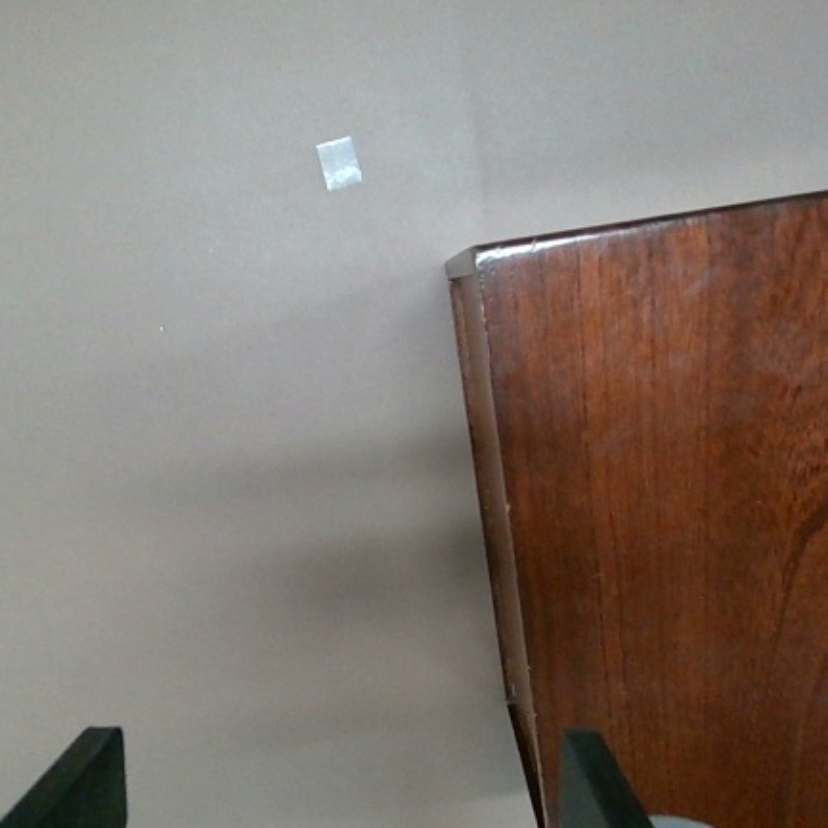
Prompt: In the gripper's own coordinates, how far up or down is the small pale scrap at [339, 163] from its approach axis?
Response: up 235 millimetres

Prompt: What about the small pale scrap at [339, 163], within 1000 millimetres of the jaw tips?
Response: yes

